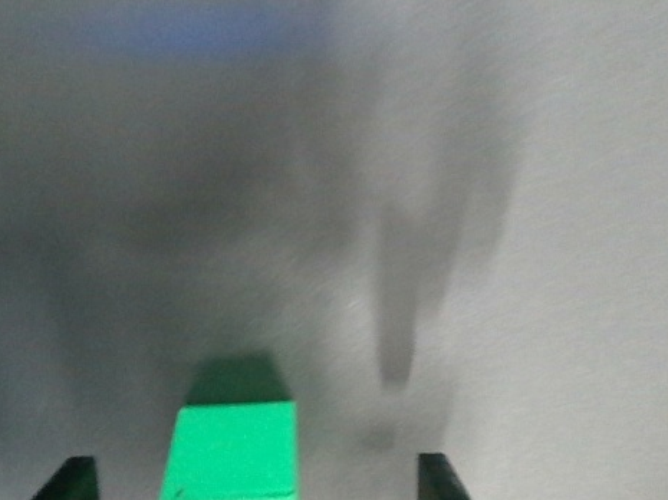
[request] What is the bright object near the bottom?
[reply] A green block
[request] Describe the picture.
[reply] A bright green block sits on a plain grey surface between two dark gripper tips, with soft shadows and a blurry blue patch at the top left.
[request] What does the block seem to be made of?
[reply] Possibly plastic or foam, but it's hard to be sure
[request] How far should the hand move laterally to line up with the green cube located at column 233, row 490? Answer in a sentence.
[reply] With respect to the gripper tips, the lateral displacement of the green cube located at column 233, row 490 is 0.5 centimetres left.
